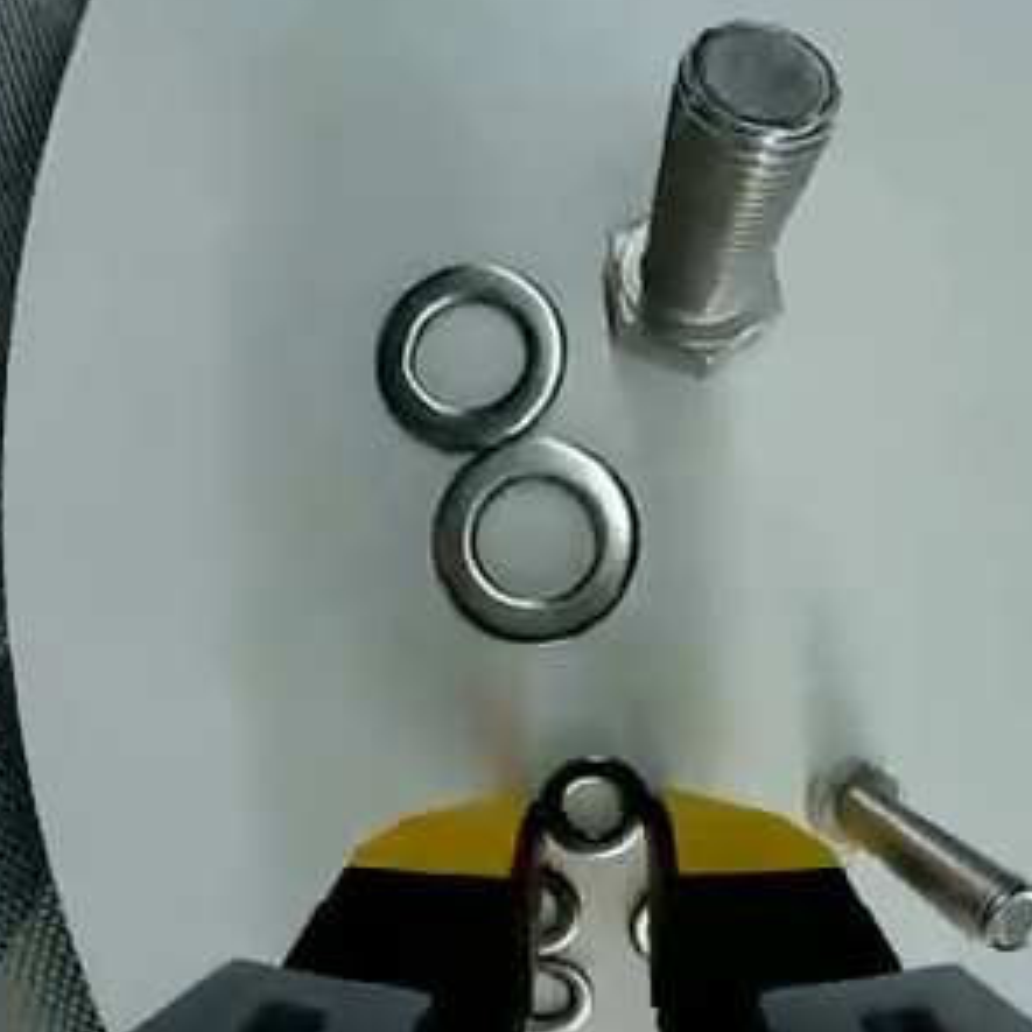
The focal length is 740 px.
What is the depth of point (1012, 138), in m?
0.144
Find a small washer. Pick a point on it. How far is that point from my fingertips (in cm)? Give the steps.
Where the fingertips would meet: pixel (632, 775), depth: about 12.8 cm
Small washer: pixel (446, 425), depth: about 13.4 cm
Forward = object depth - fingertip depth = 13.4 - 12.8 = 0.6 cm
Right of the fingertips: about -3.4 cm
Down from the fingertips: about -6.4 cm
Distance = sqrt(forward^2 + right^2 + down^2) = sqrt(0.6^2 + (-3.4)^2 + (-6.4)^2) = 7.3 cm
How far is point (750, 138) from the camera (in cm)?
7.3
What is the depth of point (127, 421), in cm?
13.7
